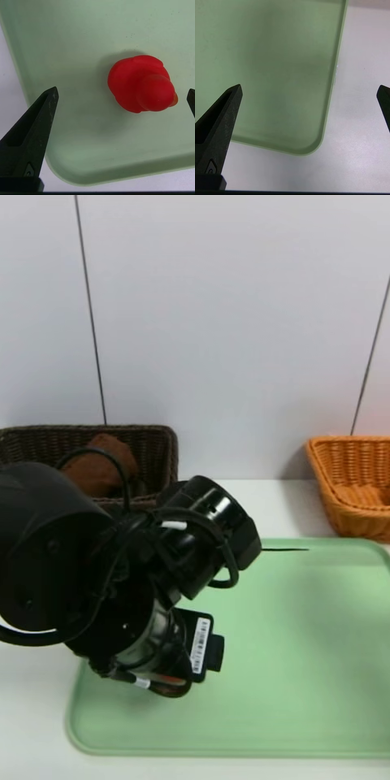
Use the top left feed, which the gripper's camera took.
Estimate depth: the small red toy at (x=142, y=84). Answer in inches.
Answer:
Approximately 4.7 in.
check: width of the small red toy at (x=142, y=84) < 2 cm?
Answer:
No.
